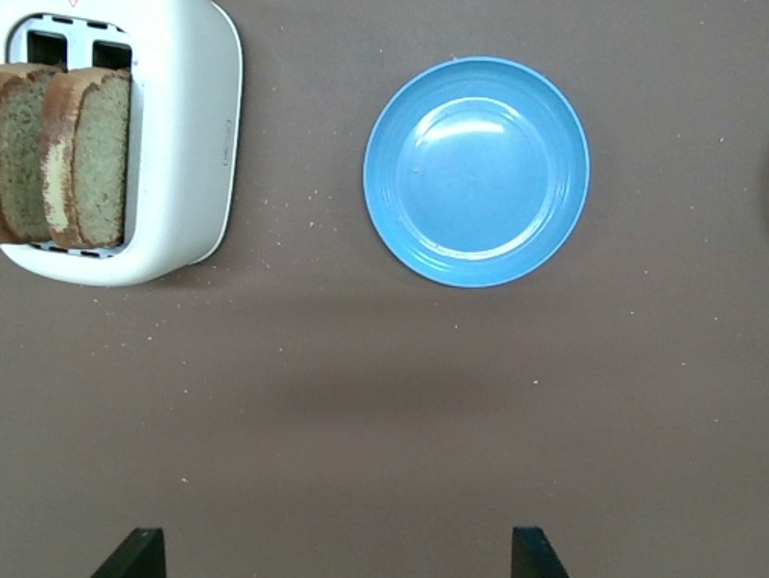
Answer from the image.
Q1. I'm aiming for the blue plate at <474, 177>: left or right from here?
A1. The answer is right.

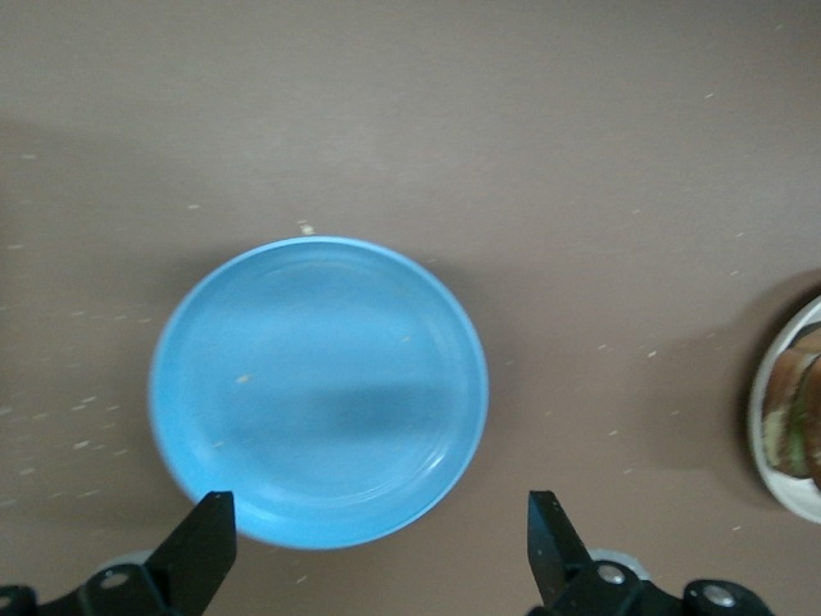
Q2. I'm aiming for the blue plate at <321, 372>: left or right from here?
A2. The answer is left.

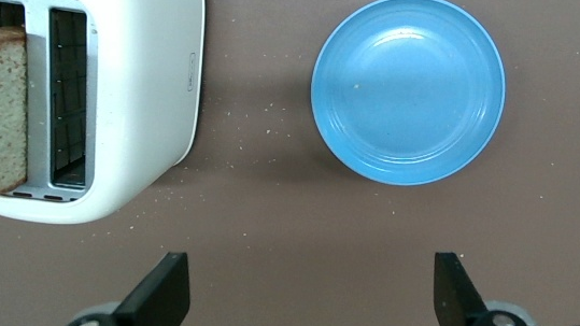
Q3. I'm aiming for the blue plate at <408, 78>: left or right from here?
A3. The answer is right.

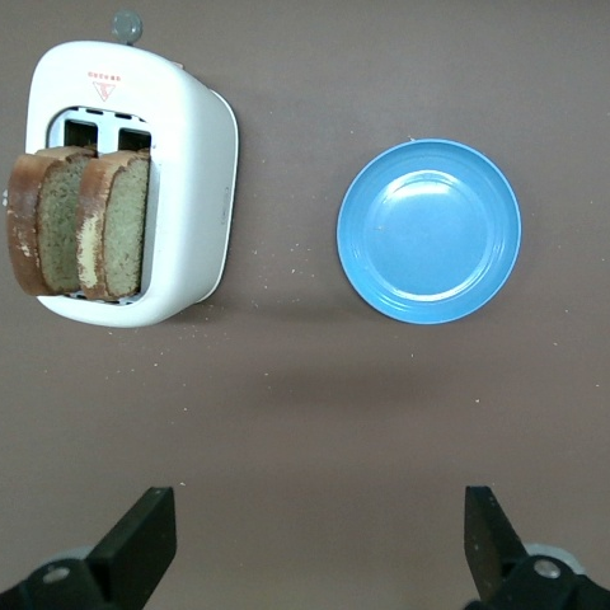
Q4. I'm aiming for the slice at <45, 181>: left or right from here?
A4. The answer is left.

